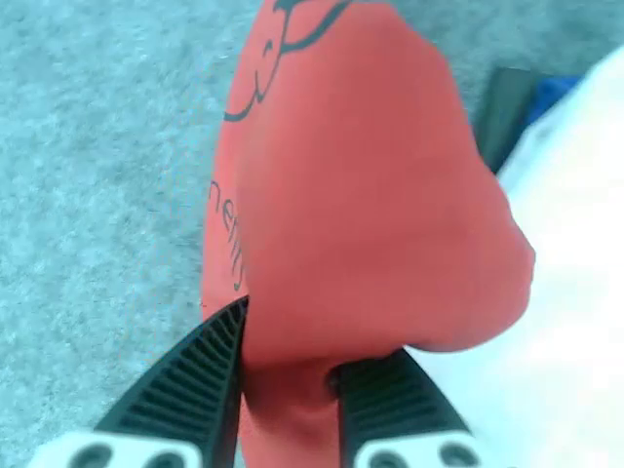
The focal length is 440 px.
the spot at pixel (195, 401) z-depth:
8.8cm.
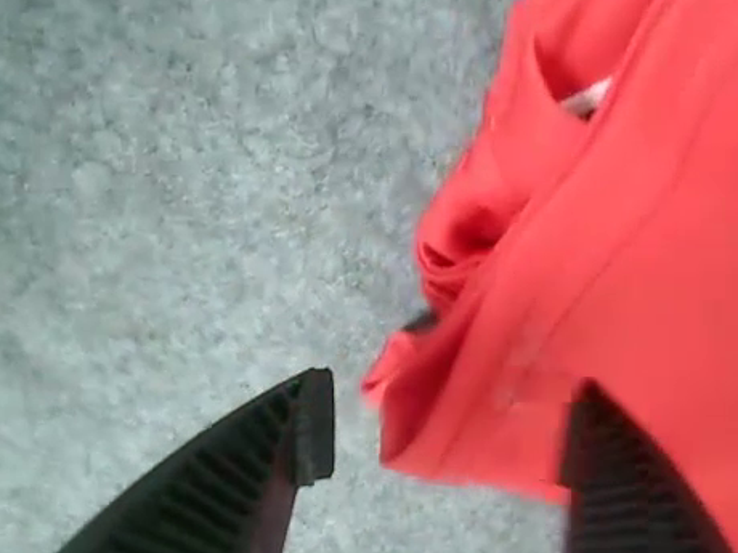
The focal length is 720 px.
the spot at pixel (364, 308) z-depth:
16.1cm.
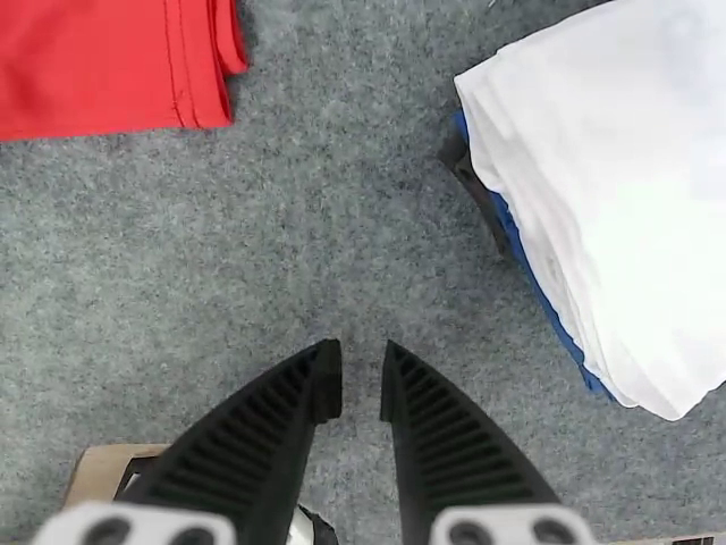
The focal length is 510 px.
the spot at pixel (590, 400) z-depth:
26.7cm.
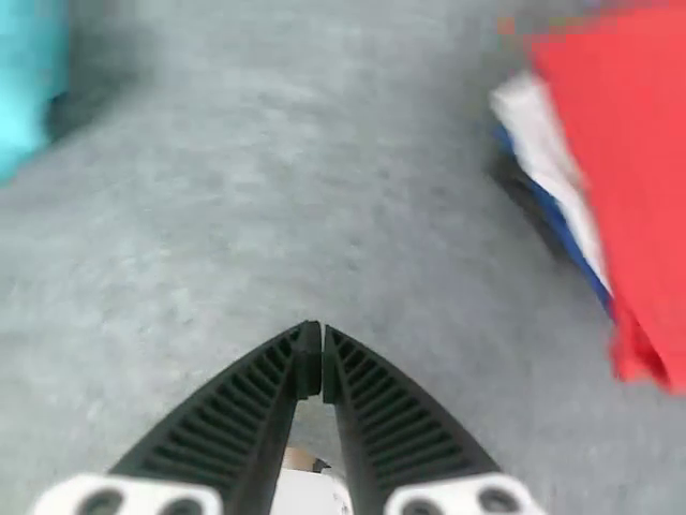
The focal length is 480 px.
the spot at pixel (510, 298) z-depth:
25.4cm.
